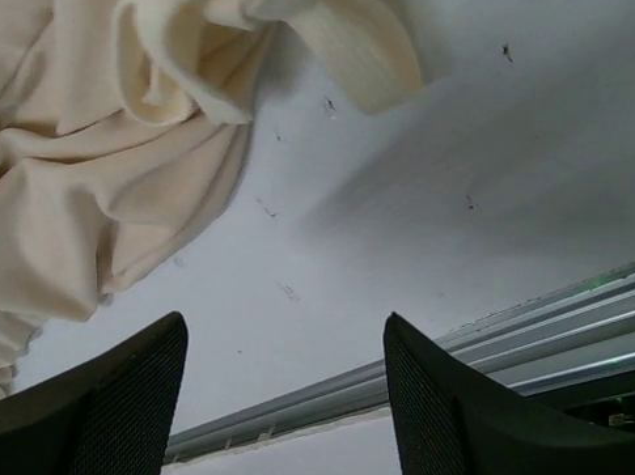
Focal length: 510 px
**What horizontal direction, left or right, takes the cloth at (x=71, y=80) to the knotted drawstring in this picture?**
Right.

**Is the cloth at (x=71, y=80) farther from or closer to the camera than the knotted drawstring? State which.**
Farther.

